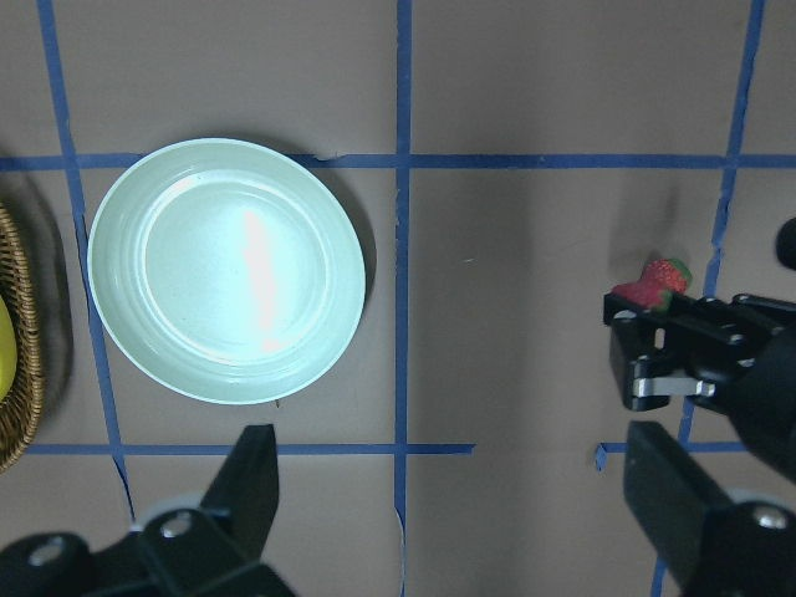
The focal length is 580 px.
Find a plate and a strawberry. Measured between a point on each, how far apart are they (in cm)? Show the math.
Plate: pixel (228, 268), depth ~ 43.6 cm
Strawberry: pixel (669, 273), depth ~ 42.0 cm
Difference across the image ~ 32.4 cm
Depth difference = 43.6 - 42.0 = 1.6 cm
Straight-line distance = sqrt(difference across the image**2 + depth difference**2) = sqrt(32.4**2 + 1.6**2) = 32.4 cm
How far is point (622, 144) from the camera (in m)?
0.42
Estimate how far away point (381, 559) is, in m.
0.53
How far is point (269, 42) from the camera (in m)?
0.39
